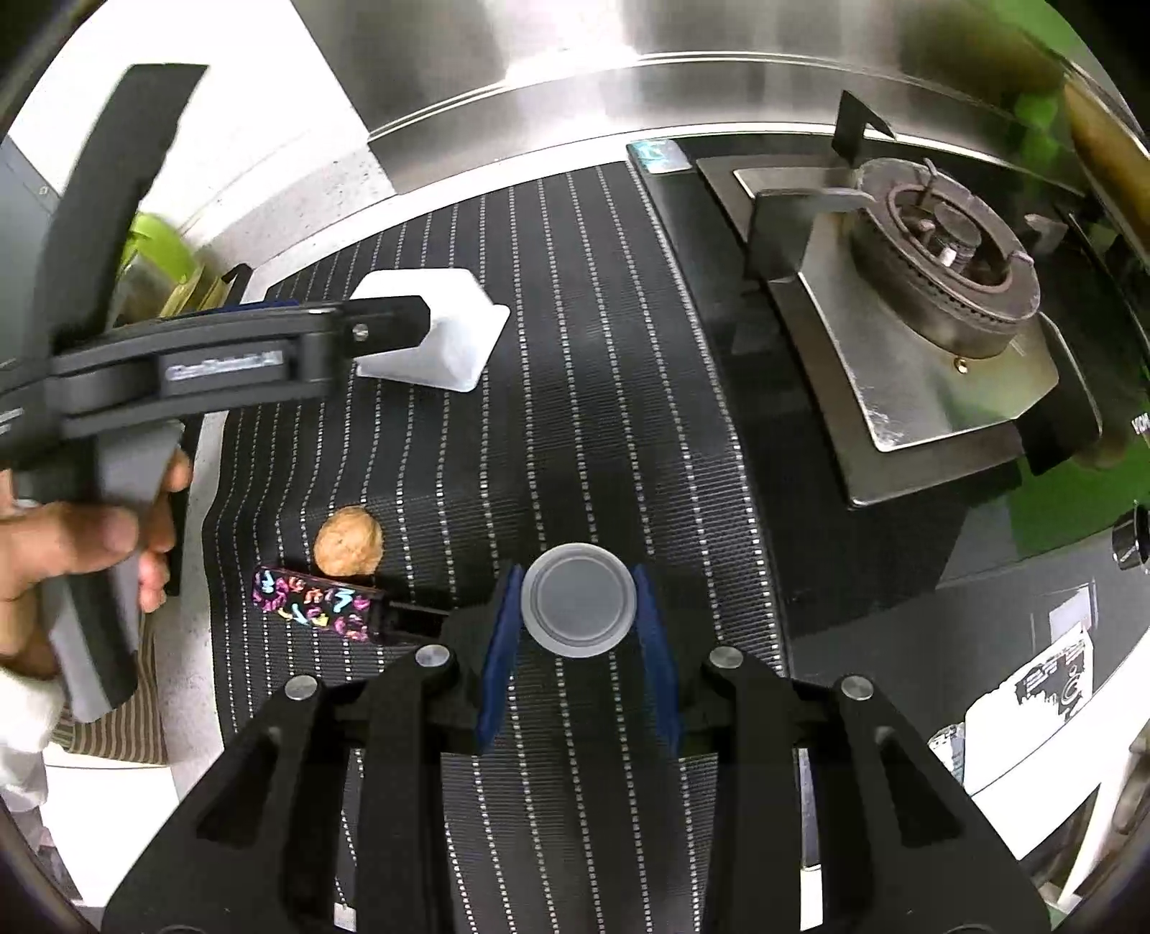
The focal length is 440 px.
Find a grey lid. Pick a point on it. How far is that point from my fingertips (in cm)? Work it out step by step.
Where the fingertips would meet: pixel (578, 588), depth: about 12.9 cm
Grey lid: pixel (576, 601), depth: about 11.8 cm
Forward = object depth - fingertip depth = 11.8 - 12.9 = -1.1 cm
Right of the fingertips: about -0.1 cm
Down from the fingertips: about 0.1 cm
Distance = sqrt(forward^2 + right^2 + down^2) = sqrt((-1.1)^2 + (-0.1)^2 + 0.1^2) = 1.1 cm
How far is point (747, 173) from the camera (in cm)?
20.9
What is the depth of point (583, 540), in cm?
16.8
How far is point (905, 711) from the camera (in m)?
0.114
